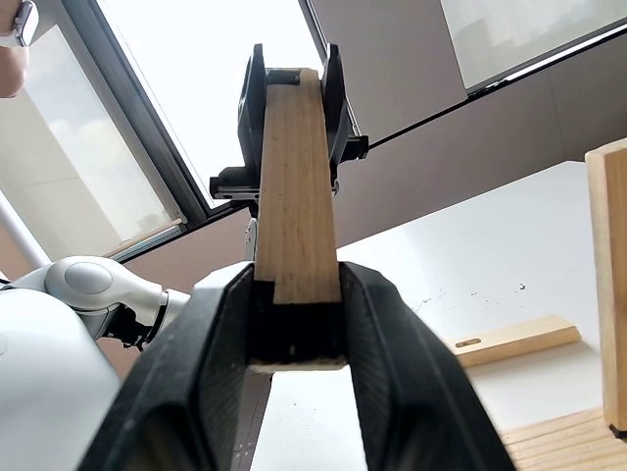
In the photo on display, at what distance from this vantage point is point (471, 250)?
600 millimetres

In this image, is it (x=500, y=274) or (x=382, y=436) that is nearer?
(x=382, y=436)

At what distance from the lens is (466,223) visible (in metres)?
0.721

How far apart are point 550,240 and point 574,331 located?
0.250 metres

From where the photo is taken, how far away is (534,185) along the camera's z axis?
737 mm

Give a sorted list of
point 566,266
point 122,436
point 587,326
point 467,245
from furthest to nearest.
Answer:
point 467,245 > point 566,266 > point 587,326 > point 122,436

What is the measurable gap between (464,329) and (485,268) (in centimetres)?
16.2

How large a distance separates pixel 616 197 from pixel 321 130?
0.199m

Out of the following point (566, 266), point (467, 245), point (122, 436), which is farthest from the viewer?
point (467, 245)

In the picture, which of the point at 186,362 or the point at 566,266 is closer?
the point at 186,362

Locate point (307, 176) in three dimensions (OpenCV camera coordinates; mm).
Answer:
(1, -31, 121)

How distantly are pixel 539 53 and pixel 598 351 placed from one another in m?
1.555

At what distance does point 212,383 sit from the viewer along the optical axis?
64 mm

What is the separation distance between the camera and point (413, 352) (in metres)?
0.062

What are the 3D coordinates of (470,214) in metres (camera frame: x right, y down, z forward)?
(0.420, -0.097, 0.755)

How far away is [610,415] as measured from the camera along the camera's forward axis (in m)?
0.223

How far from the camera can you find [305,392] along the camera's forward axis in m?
0.446

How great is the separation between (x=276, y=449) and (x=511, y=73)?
5.390 ft

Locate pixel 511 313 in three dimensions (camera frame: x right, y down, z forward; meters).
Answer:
(0.285, 0.084, 0.411)

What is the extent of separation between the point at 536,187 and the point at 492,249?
29.5cm

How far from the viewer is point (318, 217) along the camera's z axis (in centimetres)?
10.9

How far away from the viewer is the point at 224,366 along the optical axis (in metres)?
0.071

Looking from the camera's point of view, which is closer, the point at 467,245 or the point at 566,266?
the point at 566,266
